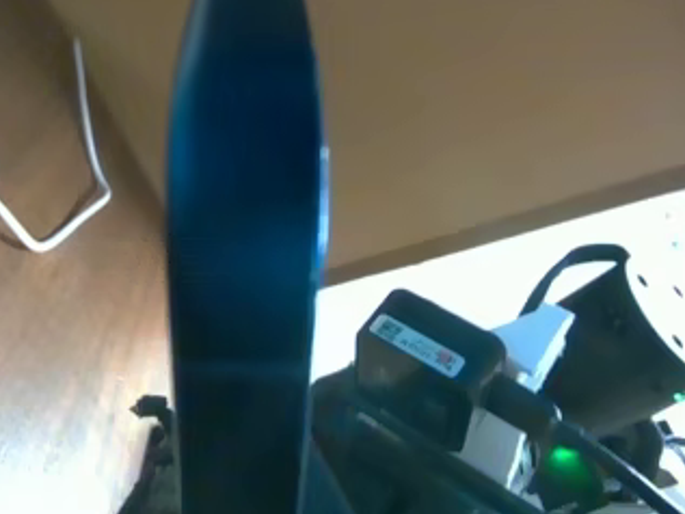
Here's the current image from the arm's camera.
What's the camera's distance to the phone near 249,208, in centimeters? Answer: Around 5.1 centimeters.
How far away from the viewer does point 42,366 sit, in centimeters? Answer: About 59.7 centimeters.
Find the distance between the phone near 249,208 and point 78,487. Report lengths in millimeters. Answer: I'd say 619 millimeters.
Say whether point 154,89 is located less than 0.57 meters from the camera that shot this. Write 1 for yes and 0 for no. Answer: 0
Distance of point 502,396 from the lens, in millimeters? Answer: Somewhere near 227 millimeters.
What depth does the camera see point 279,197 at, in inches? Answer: Roughly 2.0 inches.
